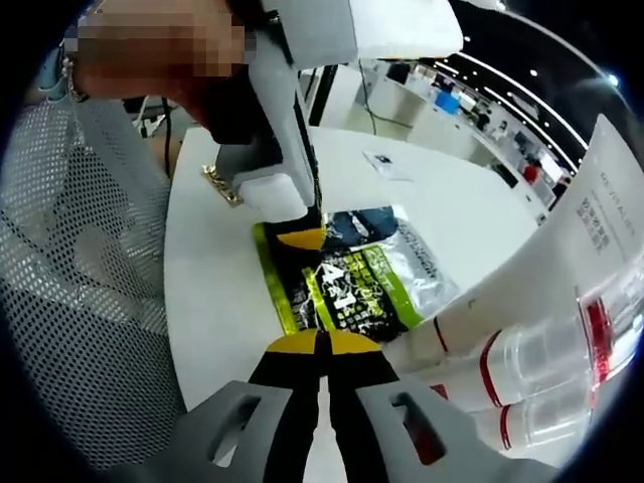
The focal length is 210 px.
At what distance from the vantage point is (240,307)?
0.120 meters

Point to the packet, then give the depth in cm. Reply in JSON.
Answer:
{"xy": [382, 161], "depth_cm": 30.1}

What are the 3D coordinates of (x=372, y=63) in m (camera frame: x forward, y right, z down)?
(2.771, 0.873, -3.106)

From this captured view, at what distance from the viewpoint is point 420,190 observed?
0.279 m

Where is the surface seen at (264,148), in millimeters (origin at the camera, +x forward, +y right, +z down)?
(66, -20, -31)

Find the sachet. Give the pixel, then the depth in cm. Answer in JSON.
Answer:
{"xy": [352, 282], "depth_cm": 15.0}

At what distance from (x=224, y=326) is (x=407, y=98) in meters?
3.732

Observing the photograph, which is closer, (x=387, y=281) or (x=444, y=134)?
(x=387, y=281)

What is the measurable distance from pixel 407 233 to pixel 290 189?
0.161 metres

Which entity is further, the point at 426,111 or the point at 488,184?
the point at 426,111

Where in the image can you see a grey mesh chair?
(91,302)

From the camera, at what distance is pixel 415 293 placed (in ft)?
0.518

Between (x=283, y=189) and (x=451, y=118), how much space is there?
2.812 metres

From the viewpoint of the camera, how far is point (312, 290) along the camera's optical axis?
139 millimetres

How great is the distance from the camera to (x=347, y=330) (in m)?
0.128

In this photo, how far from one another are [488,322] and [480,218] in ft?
1.027

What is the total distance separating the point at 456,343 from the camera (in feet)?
0.305

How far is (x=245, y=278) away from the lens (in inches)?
5.21

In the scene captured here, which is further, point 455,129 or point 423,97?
point 423,97

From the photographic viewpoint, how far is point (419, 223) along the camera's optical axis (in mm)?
226
